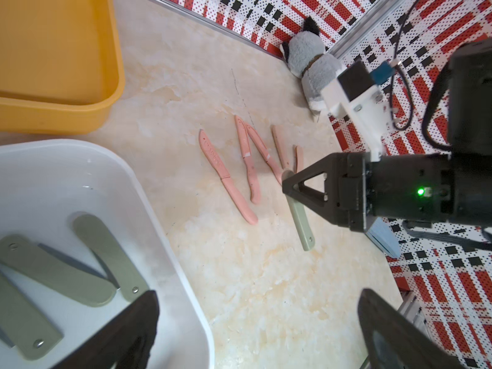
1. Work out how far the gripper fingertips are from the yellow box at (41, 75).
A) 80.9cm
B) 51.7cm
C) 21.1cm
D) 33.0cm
D
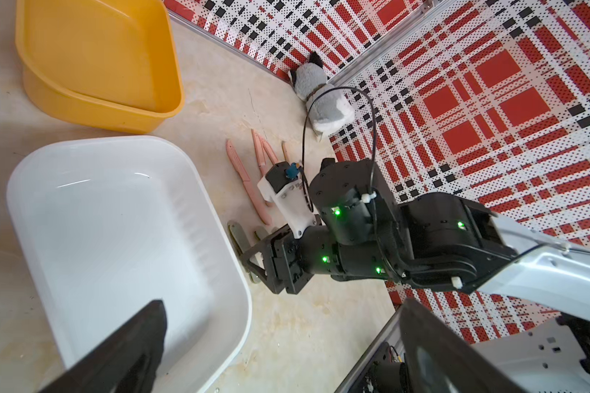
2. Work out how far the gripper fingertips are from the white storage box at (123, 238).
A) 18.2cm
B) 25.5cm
B
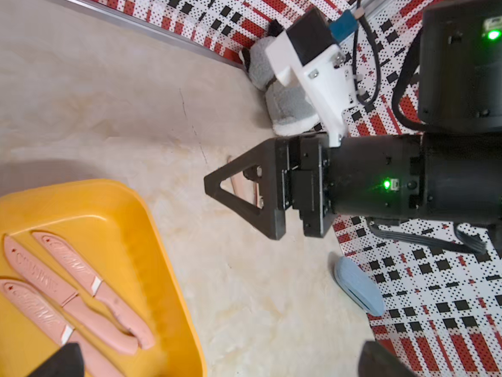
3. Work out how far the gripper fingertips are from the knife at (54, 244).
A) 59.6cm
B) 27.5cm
B
